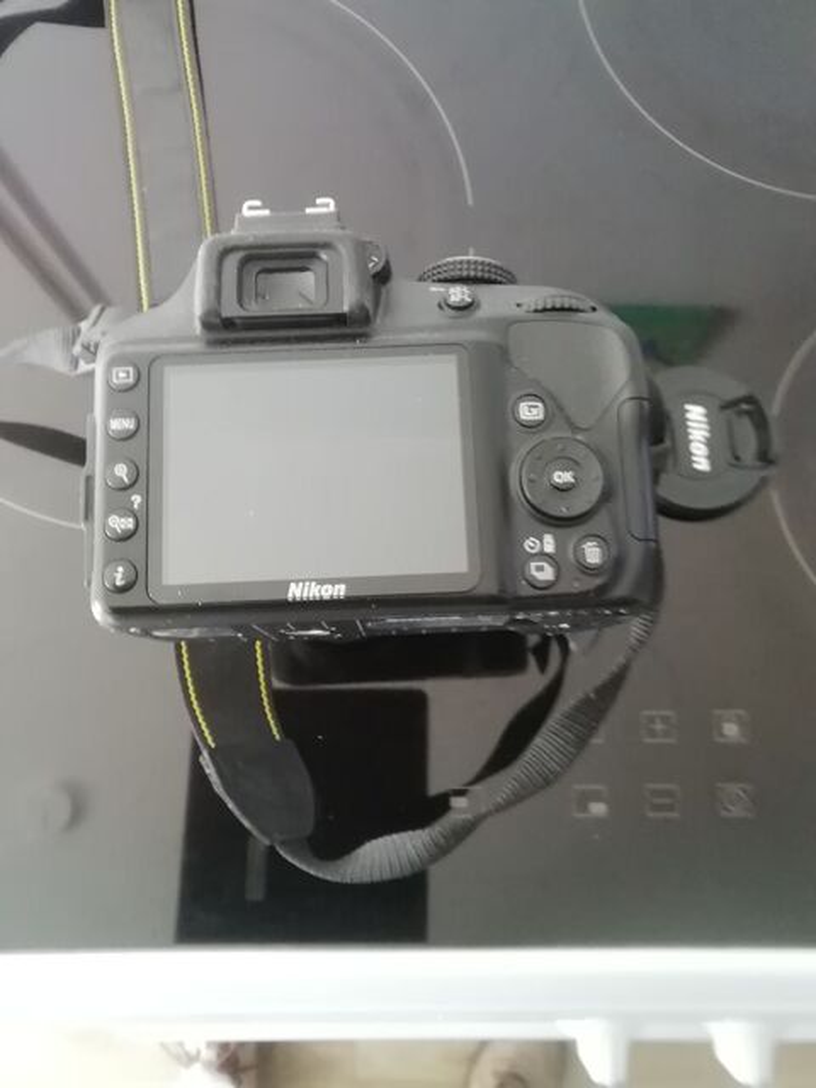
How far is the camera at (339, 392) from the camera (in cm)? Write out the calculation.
Opposite edges: (91, 417), (650, 417)
Physical size ≈ 15.1 cm
Size in pixels = 650 − 91 = 559 px
Focal length ≈ 880 px
Depth = focal length × physical size ÷ size in pixels = 880 × 15.1 ÷ 559 = 23.8 cm
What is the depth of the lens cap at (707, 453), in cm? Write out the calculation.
Opposite edges: (701, 367), (701, 520)
Physical size ≈ 5.3 cm
Size in pixels = 520 − 367 = 153 px
Depth = focal length × physical size ÷ size in pixels = 880 × 5.3 ÷ 153 = 30.5 cm
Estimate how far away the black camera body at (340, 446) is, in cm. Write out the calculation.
Opposite edges: (90, 418), (653, 418)
Physical size ≈ 15.2 cm
Size in pixels = 653 − 90 = 563 px
Depth = focal length × physical size ÷ size in pixels = 880 × 15.2 ÷ 563 = 23.8 cm
